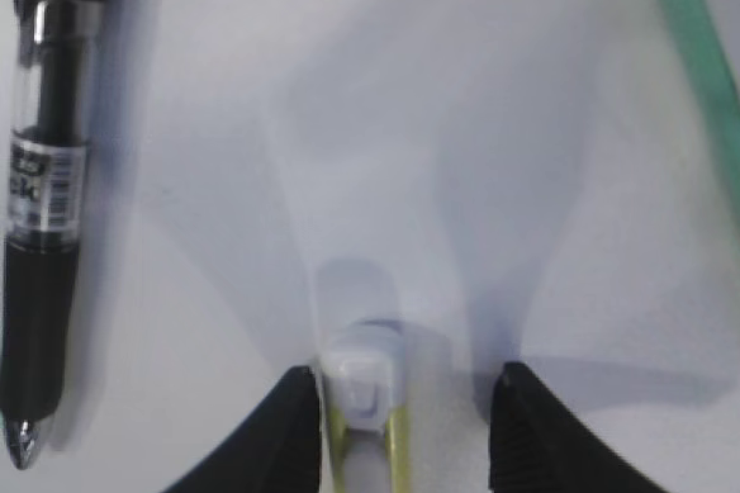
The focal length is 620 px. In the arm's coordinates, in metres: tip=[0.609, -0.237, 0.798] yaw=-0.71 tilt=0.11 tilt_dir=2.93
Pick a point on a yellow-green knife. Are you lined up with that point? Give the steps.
Yellow-green knife: at (366, 479)
Going straight down, the gripper lands at: (401, 382)
Gap right in the picture ≈ -0.006 m
Gap up in the picture ≈ -0.013 m
Picture right, in the arm's axes = (cos(yaw), sin(yaw)) = (cos(-0.71), sin(-0.71)) = (0.758, -0.652)
Picture up, in the arm's axes = (-sin(yaw), cos(yaw)) = (0.652, 0.758)
Move = gap right · picture right + gap up · picture up = -0.006 · (0.758, -0.652) + (-0.013) · (0.652, 0.758) = (-0.013, -0.006) m
Goal = tip + move = (0.609, -0.237) + (-0.013, -0.006) = (0.596, -0.243) m
Distance to move = √((-0.013)² + (-0.006)²) = 0.014 m
Lined up (within 0.02 m)? 0.014 < 0.02, so yes
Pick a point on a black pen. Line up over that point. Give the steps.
Black pen: at (44, 212)
Going straight down, the gripper lands at: (401, 382)
Gap right in the picture ≈ -0.060 m
Gap up in the picture ≈ 0.035 m
Picture right, in the arm's axes = (cos(yaw), sin(yaw)) = (cos(-0.71), sin(-0.71)) = (0.758, -0.652)
Picture up, in the arm's axes = (-sin(yaw), cos(yaw)) = (0.652, 0.758)
Move = gap right · picture right + gap up · picture up = -0.060 · (0.758, -0.652) + 0.035 · (0.652, 0.758) = (-0.023, 0.066) m
Goal = tip + move = (0.609, -0.237) + (-0.023, 0.066) = (0.586, -0.171) m
Distance to move = √((-0.023)² + 0.066²) = 0.070 m
Lined up to begin with (within 0.02 m)? 0.070 ≥ 0.02, so no
